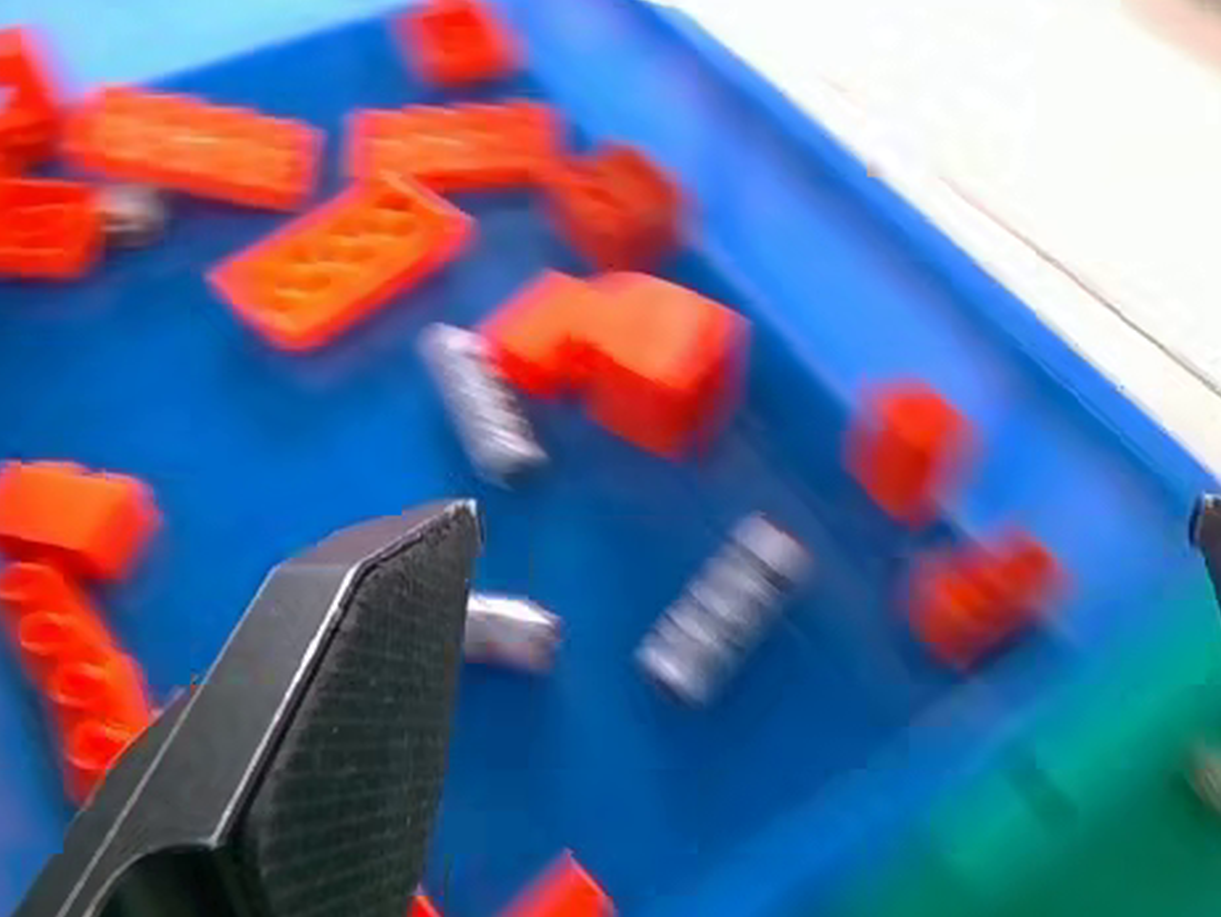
<question>What's the minimum gripper opening that fits around the silvery AA battery located at x=717, y=619?
a: 37mm b: 20mm</question>
<answer>b: 20mm</answer>
